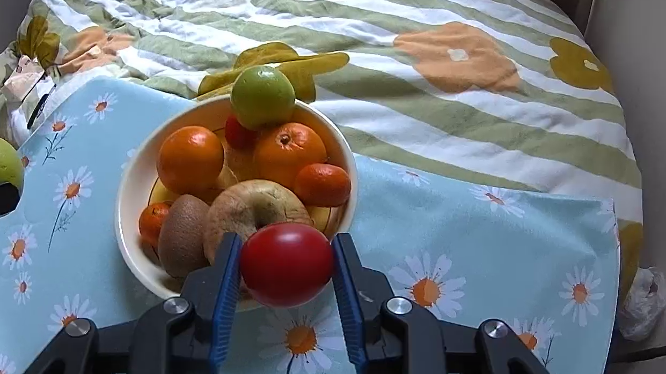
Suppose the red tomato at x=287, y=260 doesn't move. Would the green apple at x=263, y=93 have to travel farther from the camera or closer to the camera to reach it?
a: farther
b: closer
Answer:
b
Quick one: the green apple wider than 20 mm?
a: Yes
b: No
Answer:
a
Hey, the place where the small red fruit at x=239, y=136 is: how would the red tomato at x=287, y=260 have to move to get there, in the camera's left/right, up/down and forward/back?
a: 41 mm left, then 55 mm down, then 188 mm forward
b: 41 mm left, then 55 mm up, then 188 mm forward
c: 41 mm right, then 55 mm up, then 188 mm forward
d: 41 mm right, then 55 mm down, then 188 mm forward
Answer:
b
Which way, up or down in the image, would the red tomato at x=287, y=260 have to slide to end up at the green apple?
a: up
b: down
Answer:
a
